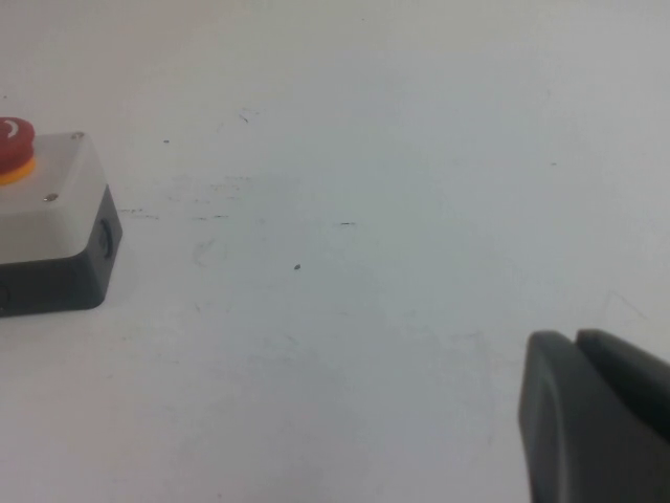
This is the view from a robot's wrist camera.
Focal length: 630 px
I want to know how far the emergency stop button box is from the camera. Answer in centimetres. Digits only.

29.9

